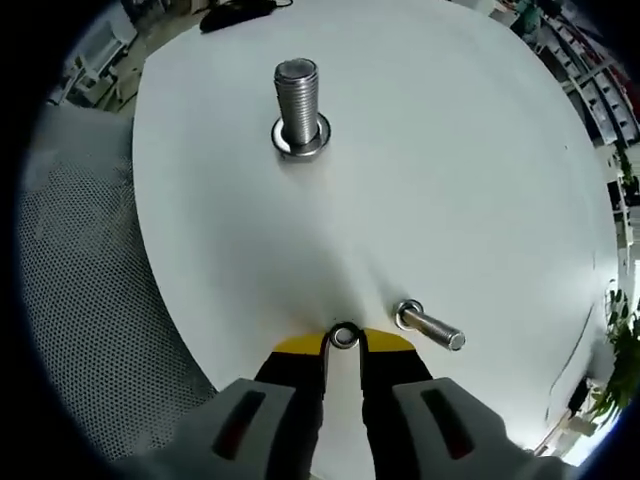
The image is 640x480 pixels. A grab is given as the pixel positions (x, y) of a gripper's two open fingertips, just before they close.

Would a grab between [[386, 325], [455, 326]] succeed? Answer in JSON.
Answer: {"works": true}

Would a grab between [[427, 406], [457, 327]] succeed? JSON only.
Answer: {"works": false, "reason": "misses"}

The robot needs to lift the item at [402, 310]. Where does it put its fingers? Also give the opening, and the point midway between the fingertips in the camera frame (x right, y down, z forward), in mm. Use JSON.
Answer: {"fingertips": [[408, 351], [442, 298]], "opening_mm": 33, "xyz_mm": [48, 45, 96]}

